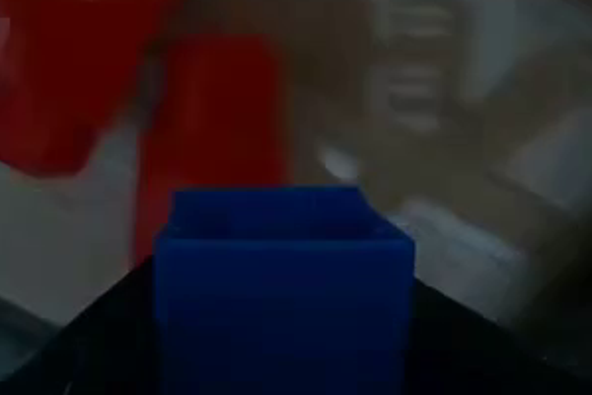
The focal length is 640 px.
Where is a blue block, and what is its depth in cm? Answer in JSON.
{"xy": [283, 305], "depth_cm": 7.6}
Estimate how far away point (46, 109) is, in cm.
13.6
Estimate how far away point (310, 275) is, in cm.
7.6
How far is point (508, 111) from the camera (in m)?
0.164
